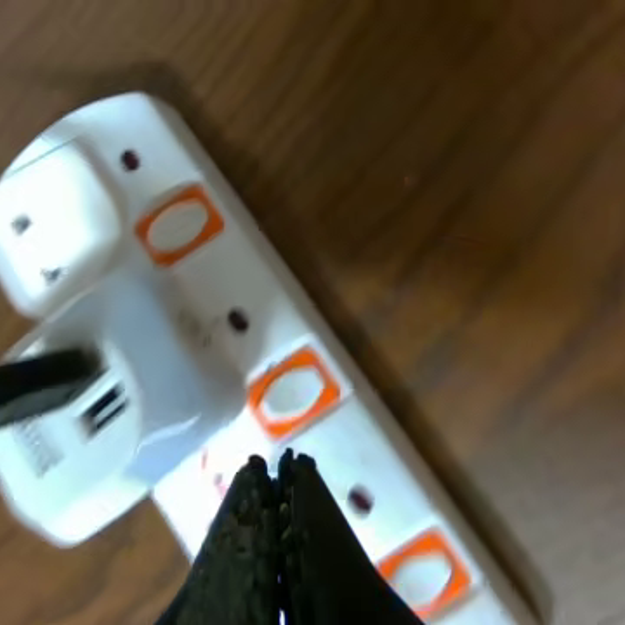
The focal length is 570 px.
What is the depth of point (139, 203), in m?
0.156
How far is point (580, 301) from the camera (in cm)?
14.1
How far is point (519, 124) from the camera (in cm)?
14.3
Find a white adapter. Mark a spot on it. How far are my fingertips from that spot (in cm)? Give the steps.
Where the fingertips would meet: pixel (257, 516), depth ≈ 9.5 cm
White adapter: pixel (131, 254), depth ≈ 15.6 cm
Ahead = object depth - fingertip depth = 15.6 - 9.5 = 6.1 cm
Right of the fingertips ≈ -3.5 cm
Down from the fingertips ≈ -5.0 cm
Total distance = √(ahead² + right² + down²) = √(6.1² + (-3.5)² + (-5.0)²) = 8.6 cm
